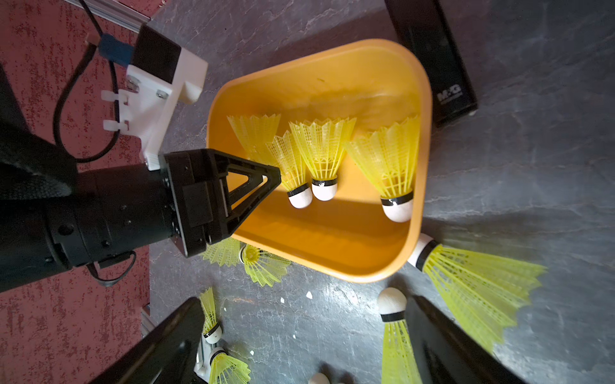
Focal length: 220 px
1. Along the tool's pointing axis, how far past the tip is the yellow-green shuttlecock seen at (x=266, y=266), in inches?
Approximately 5.8 in.
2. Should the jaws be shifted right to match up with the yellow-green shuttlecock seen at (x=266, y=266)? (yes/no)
no
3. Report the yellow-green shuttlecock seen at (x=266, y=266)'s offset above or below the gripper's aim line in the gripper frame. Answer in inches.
Down 4.8 in.
